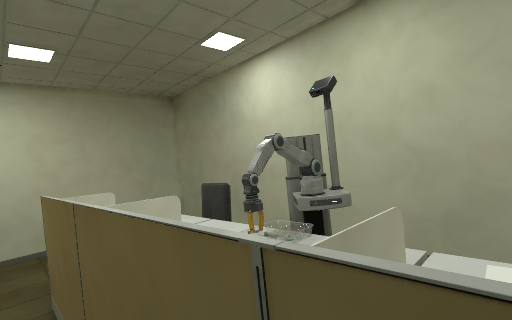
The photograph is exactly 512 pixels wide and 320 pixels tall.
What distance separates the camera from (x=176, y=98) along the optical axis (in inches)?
231.50

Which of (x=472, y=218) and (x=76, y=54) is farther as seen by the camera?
(x=76, y=54)

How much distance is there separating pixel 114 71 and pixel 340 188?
390.7 centimetres

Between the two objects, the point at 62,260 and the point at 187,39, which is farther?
the point at 187,39

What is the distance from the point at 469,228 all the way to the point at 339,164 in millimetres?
1327

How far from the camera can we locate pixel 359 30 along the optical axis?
9.648 ft

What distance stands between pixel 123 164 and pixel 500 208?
537.6 cm

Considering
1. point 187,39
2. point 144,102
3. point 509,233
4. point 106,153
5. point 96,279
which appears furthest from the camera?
point 144,102

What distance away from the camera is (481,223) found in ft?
7.616

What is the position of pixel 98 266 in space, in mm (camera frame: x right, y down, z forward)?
(-668, 452, 1170)

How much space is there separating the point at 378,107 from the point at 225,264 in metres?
2.805

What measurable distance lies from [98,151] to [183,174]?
1.667 m

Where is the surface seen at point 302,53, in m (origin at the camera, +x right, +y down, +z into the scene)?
(0.588, -1.346, 3.485)

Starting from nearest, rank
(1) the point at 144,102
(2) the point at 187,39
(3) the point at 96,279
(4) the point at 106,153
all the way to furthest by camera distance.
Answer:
(3) the point at 96,279
(2) the point at 187,39
(4) the point at 106,153
(1) the point at 144,102

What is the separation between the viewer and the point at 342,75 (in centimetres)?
311.9

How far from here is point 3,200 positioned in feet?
13.201

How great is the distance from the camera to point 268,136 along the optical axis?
4.754 feet

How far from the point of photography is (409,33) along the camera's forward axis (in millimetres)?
2601

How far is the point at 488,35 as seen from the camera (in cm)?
219.8

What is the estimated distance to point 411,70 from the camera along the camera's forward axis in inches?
102.87

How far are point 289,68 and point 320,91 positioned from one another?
208.1 centimetres

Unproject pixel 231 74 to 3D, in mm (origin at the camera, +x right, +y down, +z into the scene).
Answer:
(-401, -1400, 4515)

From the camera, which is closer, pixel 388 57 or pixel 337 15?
pixel 388 57
